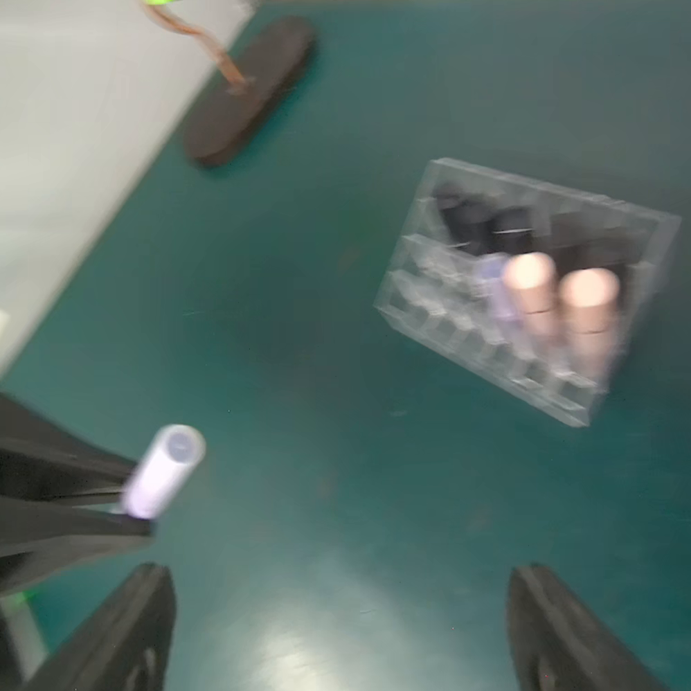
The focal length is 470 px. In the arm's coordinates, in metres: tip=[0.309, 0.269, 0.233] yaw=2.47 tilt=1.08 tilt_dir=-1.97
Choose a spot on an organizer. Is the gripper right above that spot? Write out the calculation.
Organizer: pixel (562, 394)
Where the gripper would land: (504, 621)
Error right in the image ≈ 0.057 m
Error up in the image ≈ 0.117 m
Image right, in the arm's axes = (cos(yaw), sin(yaw)) = (cos(2.47), sin(2.47)) = (-0.783, 0.622)
Image up, in the arm's axes = (-sin(yaw), cos(yaw)) = (-0.622, -0.783)
Move = error right × image right + error up × image up = 0.057 × (-0.783, 0.622) + 0.117 × (-0.622, -0.783) = (-0.117, -0.056) m
Goal = tip + move = (0.309, 0.269) + (-0.117, -0.056) = (0.192, 0.213) m
Length of the move = √((-0.117)² + (-0.056)²) = 0.130 m
Lined up (within 0.02 m)? 0.130 ≥ 0.02, so no
